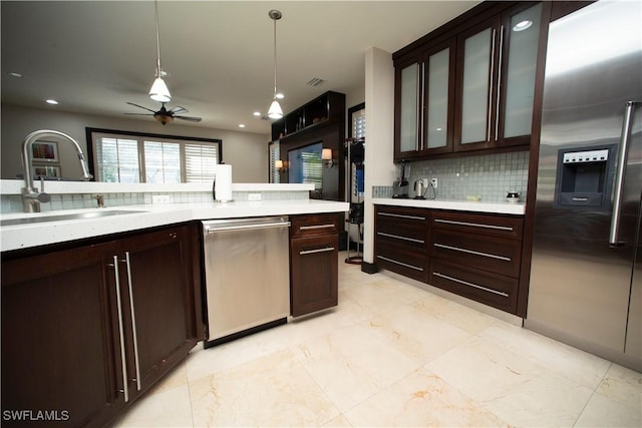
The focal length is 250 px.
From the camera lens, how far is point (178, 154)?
6961 millimetres

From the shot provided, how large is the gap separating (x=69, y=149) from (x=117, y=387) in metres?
6.89

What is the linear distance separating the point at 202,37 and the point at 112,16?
80 centimetres

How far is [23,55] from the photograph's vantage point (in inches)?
126

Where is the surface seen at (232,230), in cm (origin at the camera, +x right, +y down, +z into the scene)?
(-57, 10, 161)

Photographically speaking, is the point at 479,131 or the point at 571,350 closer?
the point at 571,350

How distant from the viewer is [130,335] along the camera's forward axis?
114cm

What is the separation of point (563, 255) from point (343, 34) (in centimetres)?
283

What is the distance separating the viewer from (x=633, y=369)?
149cm

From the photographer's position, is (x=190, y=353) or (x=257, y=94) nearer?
(x=190, y=353)

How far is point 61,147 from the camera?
18.1ft

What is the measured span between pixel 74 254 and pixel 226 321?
3.25 ft

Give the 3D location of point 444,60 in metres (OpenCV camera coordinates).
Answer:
(1.28, -1.59, 2.60)

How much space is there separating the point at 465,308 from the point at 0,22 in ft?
17.4

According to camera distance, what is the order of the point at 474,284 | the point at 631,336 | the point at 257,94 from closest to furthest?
1. the point at 631,336
2. the point at 474,284
3. the point at 257,94

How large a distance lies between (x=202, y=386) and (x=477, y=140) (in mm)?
2889

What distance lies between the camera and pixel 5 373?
761 millimetres

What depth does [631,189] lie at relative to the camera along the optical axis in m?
1.43

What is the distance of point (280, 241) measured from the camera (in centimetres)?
183

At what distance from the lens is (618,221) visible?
1437 mm

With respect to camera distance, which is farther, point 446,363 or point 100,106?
point 100,106

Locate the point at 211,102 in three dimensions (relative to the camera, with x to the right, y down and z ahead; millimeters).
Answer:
(-2272, -2303, 5180)

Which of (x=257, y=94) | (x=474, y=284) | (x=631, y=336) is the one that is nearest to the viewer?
(x=631, y=336)
